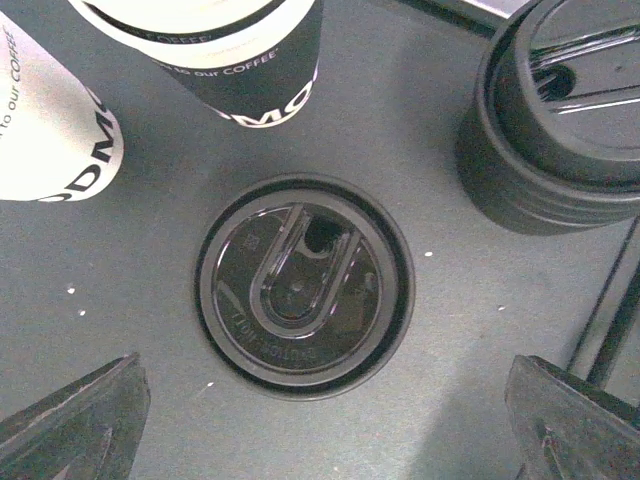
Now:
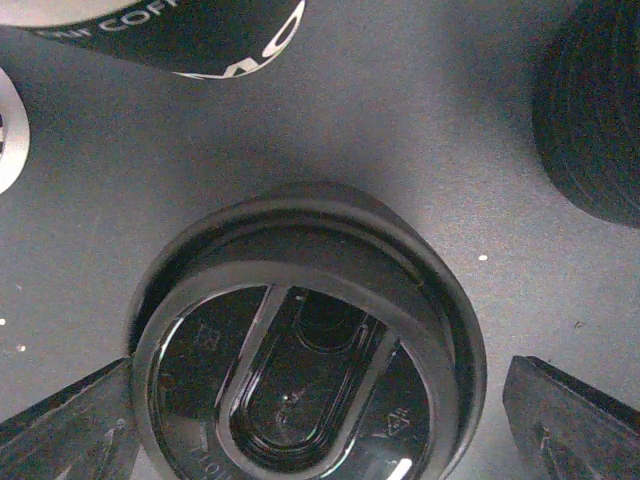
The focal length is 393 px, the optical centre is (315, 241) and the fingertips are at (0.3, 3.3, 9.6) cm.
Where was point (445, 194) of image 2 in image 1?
[399, 208]
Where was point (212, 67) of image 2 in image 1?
[256, 111]
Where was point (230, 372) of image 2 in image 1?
[263, 262]
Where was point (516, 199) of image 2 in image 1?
[448, 213]
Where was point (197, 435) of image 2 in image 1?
[238, 305]
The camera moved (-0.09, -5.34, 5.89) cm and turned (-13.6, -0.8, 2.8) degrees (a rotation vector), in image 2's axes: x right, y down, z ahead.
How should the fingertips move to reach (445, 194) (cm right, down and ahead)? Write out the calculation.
Same point in image 1: (399, 208)
Lens distortion: small
Corrected for the turn = (399, 208) rotated by (13.6, 0.8, -2.8) degrees = (405, 105)
Parallax in y = 105 − 194 = -89 px
Pixels from centre = 105 − 241 = -136 px
Depth = (focal length × move down − pixels from centre × move ahead) ÷ parallax = (393 × (-5.34) − (-136) × 5.89) ÷ (-89) = (-2098.62 − (-801.04)) ÷ (-89) = -1297.58 ÷ (-89) = 14.6 cm
Right of the camera = (x − centre x) × depth ÷ focal length = (445 − 315) × 14.6 ÷ 393 = 4.8 cm
Down from the camera = (y − centre y) × depth ÷ focal length = (194 − 241) × 14.6 ÷ 393 = -1.7 cm
Offset = (right, down, depth) − fingertips = (4.8, -1.7, 14.6) − (0.3, 3.3, 9.6) = (4.5, -5.0, 5.0) cm
Between the fingers? no
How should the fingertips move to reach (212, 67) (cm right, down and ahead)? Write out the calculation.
Same point in image 1: (256, 111)
Lens distortion: small
Corrected for the turn = (256, 111) rotated by (13.6, 0.8, -2.8) degrees = (246, 0)
Parallax in y = 0 − 67 = -67 px
Pixels from centre = 0 − 241 = -241 px
Depth = (focal length × move down − pixels from centre × move ahead) ÷ parallax = (393 × (-5.34) − (-241) × 5.89) ÷ (-67) = (-2098.62 − (-1419.49)) ÷ (-67) = -679.13 ÷ (-67) = 10.1 cm
Right of the camera = (x − centre x) × depth ÷ focal length = (212 − 315) × 10.1 ÷ 393 = -2.6 cm
Down from the camera = (y − centre y) × depth ÷ focal length = (67 − 241) × 10.1 ÷ 393 = -4.5 cm
Offset = (right, down, depth) − fingertips = (-2.6, -4.5, 10.1) − (0.3, 3.3, 9.6) = (-2.9, -7.8, 0.5) cm
Between the fingers? no
